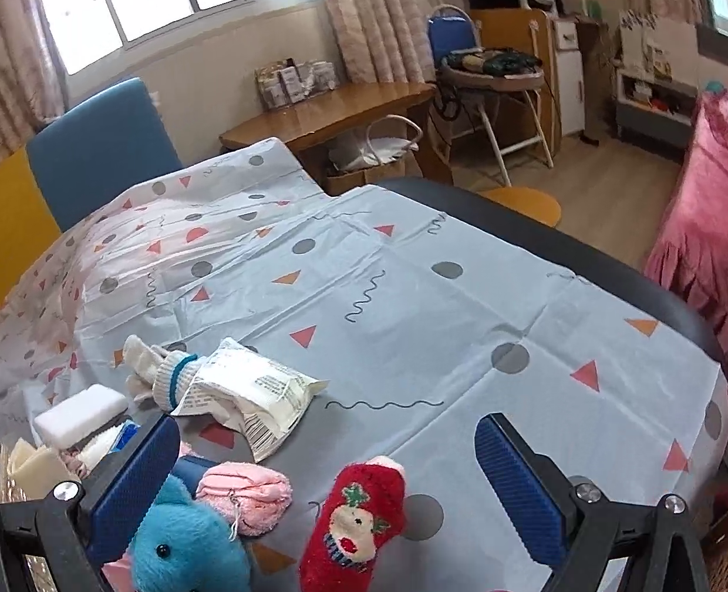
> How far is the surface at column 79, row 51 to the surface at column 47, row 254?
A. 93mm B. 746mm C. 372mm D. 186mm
B
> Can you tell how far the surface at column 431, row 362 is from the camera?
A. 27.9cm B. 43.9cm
A
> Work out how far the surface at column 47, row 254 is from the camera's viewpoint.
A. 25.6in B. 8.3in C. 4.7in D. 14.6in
A
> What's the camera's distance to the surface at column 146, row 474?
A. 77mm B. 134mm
A
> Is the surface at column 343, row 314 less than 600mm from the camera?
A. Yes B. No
A
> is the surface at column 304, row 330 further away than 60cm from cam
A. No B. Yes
A
